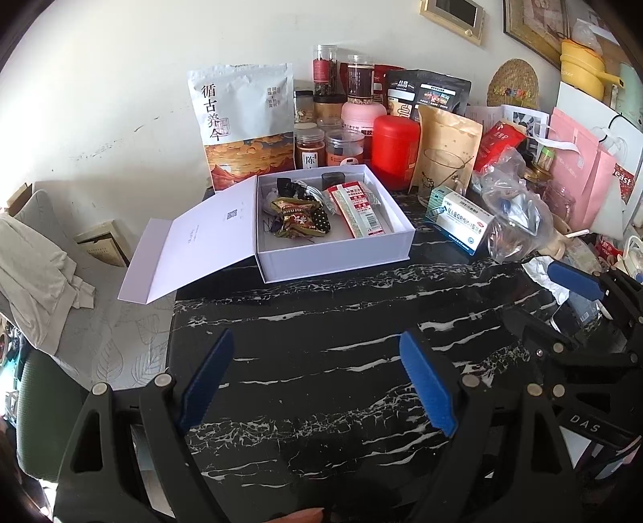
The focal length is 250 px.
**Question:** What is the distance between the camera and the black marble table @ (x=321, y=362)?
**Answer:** About 271 millimeters from the camera.

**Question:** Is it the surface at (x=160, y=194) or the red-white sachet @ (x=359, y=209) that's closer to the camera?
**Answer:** The nearer one is the red-white sachet @ (x=359, y=209).

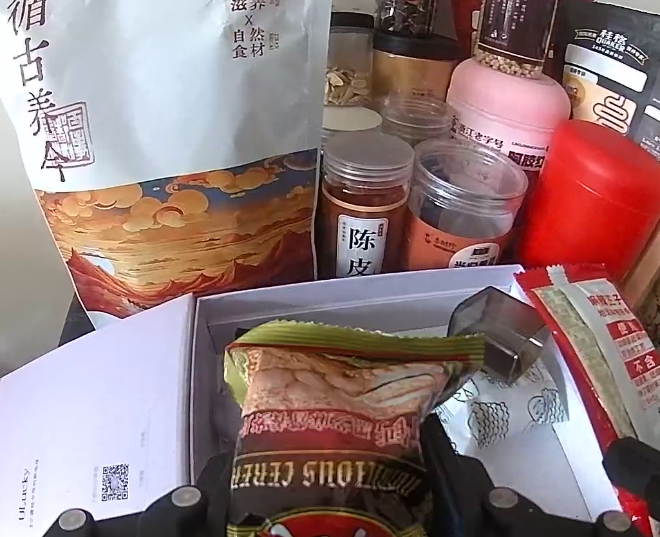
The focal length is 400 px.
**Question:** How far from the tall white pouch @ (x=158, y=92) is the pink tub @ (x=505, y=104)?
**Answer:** Roughly 241 millimeters in a straight line.

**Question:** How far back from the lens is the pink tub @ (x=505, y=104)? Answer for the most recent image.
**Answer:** 265 millimeters.

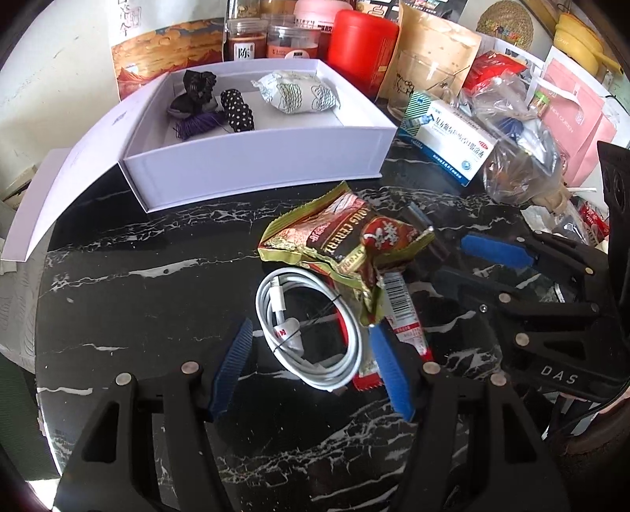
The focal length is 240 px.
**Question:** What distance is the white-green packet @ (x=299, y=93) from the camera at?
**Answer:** About 243 millimeters.

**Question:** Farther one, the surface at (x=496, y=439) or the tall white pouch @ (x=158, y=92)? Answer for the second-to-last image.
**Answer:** The more distant is the surface at (x=496, y=439).

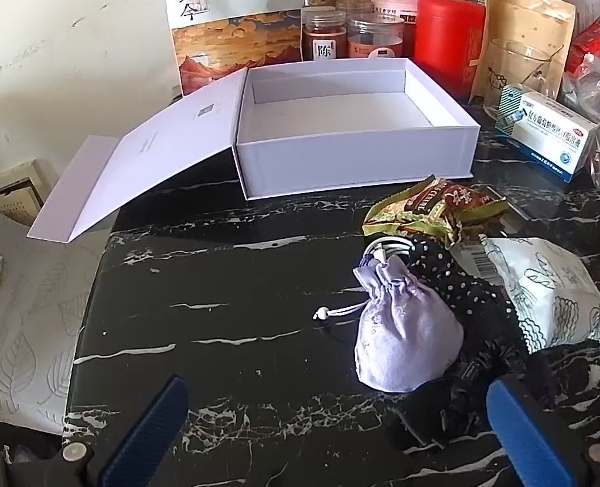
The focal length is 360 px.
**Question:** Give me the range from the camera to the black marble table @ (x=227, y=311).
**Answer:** Somewhere near 252 millimeters.

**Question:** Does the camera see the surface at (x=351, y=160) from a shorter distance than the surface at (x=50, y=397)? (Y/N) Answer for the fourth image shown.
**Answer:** Y

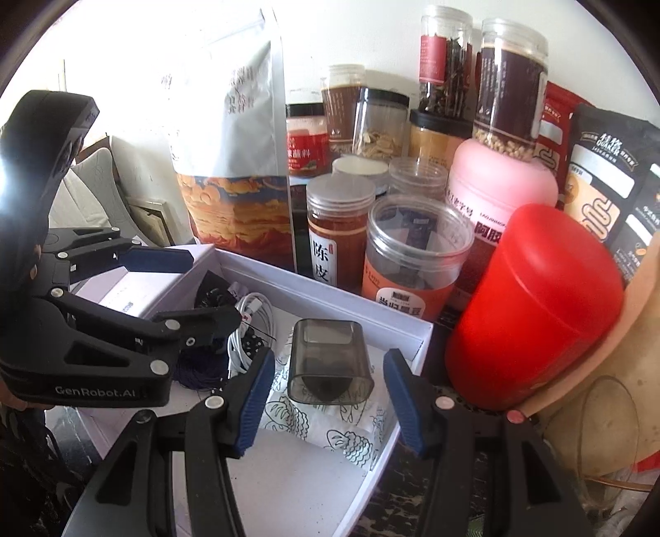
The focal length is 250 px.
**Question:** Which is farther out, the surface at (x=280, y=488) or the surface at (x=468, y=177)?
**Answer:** The surface at (x=468, y=177), it's more distant.

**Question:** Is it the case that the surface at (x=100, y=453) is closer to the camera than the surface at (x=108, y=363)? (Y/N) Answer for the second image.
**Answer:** Y

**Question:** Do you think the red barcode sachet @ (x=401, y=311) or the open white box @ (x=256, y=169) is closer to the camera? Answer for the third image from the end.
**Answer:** It's the red barcode sachet.

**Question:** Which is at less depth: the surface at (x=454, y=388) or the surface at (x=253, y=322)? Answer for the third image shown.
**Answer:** The surface at (x=454, y=388) is nearer the lens.

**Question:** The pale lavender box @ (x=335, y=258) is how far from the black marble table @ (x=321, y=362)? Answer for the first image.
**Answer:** Somewhere around 144 millimeters.

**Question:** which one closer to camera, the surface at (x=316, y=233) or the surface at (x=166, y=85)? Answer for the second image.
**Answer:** The surface at (x=166, y=85) is in front.

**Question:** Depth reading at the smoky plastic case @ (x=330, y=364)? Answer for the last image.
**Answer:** 132 millimeters or so.

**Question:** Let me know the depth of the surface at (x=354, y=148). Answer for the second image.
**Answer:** I'd say 253 millimeters.

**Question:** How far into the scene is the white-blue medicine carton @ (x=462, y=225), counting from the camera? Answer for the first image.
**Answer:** Estimated at 376 millimeters.

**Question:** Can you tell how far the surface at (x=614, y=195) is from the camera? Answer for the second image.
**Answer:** Its depth is about 211 millimeters.

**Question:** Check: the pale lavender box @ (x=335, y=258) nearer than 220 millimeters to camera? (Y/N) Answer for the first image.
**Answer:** N

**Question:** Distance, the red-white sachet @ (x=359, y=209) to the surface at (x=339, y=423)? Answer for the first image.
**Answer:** approx 324 millimeters

